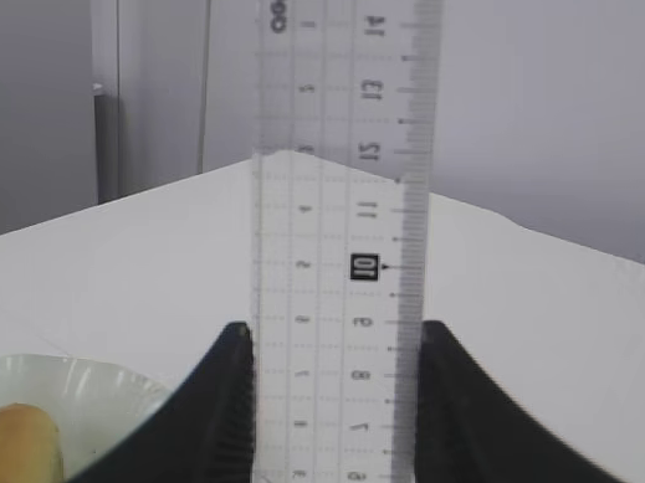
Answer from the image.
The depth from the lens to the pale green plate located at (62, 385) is 42.3 centimetres.
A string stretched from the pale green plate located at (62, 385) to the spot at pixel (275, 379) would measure 34.9 centimetres.
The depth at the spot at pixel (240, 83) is 117.7 centimetres.
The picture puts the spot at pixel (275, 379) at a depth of 12.4 centimetres.
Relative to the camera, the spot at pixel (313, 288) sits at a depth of 11.8 centimetres.
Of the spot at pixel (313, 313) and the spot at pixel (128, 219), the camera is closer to the spot at pixel (313, 313).
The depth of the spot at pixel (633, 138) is 82.5 centimetres.
